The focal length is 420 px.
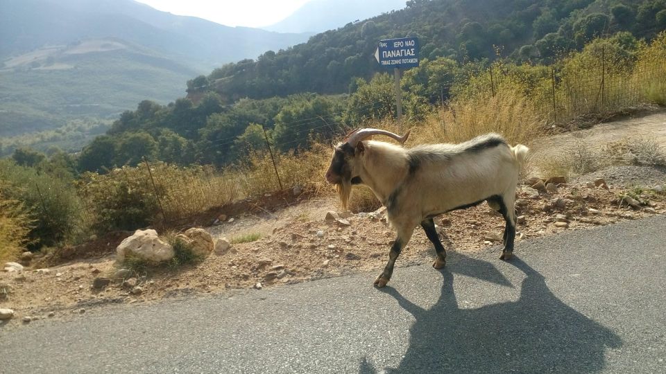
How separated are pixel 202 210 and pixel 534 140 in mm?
8236

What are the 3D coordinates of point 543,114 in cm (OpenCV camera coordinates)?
(616, -212, 1224)

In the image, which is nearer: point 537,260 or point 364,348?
point 364,348

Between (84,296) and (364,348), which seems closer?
(364,348)

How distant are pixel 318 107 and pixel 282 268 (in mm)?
28434

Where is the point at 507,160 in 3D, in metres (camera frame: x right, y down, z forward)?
(1.94, -0.30, 4.64)

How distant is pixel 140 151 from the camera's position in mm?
31719

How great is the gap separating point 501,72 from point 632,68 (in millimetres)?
4219

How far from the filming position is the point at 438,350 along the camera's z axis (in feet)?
10.5

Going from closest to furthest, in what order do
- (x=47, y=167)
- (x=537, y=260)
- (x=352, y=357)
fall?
(x=352, y=357) < (x=537, y=260) < (x=47, y=167)

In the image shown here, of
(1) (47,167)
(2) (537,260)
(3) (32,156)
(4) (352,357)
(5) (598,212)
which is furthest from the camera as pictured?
(3) (32,156)

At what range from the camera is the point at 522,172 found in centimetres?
736

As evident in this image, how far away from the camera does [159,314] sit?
429 cm

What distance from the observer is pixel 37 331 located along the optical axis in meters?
4.24

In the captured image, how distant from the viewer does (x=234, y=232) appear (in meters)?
9.47

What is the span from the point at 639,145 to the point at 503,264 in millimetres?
5339

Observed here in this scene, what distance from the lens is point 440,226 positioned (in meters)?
5.82

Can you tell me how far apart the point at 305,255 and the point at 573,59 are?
12.0 m

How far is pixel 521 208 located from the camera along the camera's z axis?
589cm

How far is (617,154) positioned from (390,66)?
475cm

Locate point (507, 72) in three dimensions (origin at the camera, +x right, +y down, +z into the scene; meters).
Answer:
(5.59, -3.68, 13.41)

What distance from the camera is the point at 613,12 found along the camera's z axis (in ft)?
92.6

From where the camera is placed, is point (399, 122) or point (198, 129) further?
point (198, 129)
